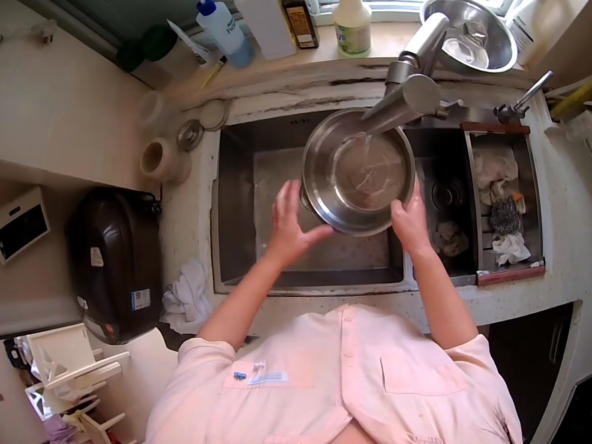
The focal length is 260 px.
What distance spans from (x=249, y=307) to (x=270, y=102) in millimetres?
462

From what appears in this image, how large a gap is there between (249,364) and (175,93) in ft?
2.167

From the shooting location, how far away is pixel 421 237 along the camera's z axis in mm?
365

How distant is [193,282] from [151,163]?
0.293 meters

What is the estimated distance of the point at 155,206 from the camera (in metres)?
0.597

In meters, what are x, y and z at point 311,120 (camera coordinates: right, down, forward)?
(0.036, -0.246, 0.608)

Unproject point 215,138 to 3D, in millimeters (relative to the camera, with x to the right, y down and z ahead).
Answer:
(-205, -209, 615)

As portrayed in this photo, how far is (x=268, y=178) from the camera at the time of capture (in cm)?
81.0

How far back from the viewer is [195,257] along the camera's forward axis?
604 millimetres

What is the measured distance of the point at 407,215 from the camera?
14.95 inches

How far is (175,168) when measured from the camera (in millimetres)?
547

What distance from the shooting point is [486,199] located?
505 millimetres

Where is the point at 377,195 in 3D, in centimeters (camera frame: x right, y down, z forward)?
(16.0, -5.2, 49.8)

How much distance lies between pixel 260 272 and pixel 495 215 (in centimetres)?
54.0

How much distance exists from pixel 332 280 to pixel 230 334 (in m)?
0.417

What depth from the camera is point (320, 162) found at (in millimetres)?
557

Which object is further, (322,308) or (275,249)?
(322,308)

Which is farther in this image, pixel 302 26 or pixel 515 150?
pixel 515 150

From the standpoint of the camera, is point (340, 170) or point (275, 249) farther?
point (340, 170)

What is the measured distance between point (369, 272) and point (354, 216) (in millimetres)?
293

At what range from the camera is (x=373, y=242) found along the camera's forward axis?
0.726 meters
